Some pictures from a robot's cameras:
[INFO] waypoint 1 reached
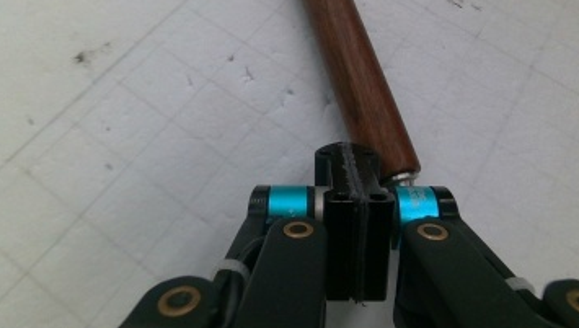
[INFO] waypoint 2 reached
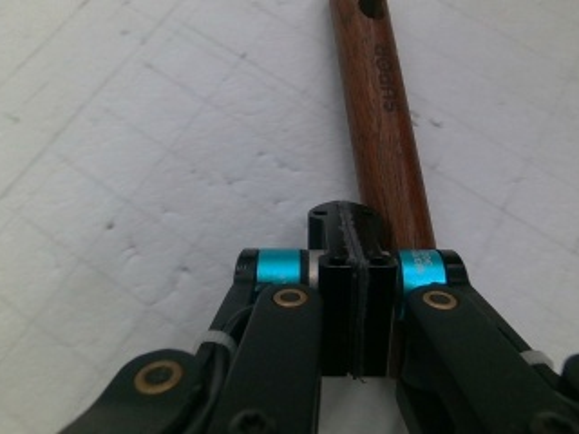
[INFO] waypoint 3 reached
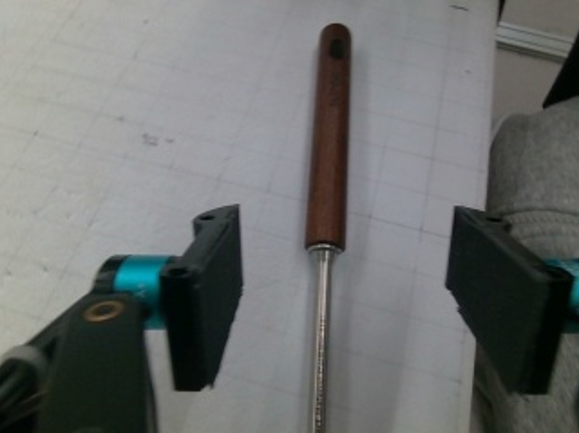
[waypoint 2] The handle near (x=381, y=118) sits 9.3 centimetres from the camera.
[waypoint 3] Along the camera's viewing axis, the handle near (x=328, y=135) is 18.1 centimetres out.
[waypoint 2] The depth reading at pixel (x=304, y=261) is 7.7 centimetres.
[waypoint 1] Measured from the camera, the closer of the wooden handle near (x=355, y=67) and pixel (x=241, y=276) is pixel (x=241, y=276).
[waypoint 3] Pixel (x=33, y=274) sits 16.7 centimetres from the camera.
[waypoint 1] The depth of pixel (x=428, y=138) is 12.0 centimetres.
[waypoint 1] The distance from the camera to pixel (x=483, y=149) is 11.9 centimetres.
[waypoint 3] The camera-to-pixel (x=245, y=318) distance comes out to 15.9 centimetres.
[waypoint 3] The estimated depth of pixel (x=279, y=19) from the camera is 23.0 centimetres.
